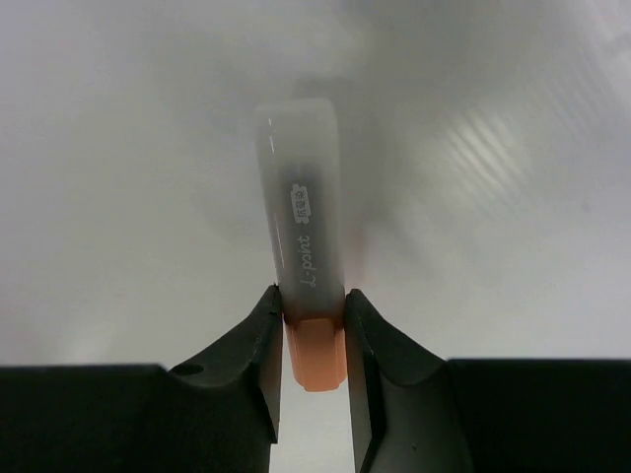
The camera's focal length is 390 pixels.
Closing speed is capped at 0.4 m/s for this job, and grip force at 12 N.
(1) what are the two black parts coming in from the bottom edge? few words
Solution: Gripper fingers
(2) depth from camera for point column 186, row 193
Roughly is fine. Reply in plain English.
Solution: Measured from the camera, point column 186, row 193 is 0.18 m away.
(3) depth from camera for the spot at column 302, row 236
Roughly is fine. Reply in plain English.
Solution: The spot at column 302, row 236 is at a depth of 0.12 m.
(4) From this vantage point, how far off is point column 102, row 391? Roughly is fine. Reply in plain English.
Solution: The distance from the camera to point column 102, row 391 is 0.03 m.
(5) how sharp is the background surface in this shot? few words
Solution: Blurry, out of focus
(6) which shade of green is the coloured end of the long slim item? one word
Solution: Orange
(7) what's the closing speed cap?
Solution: The closing speed is capped at 0.4 m/s.
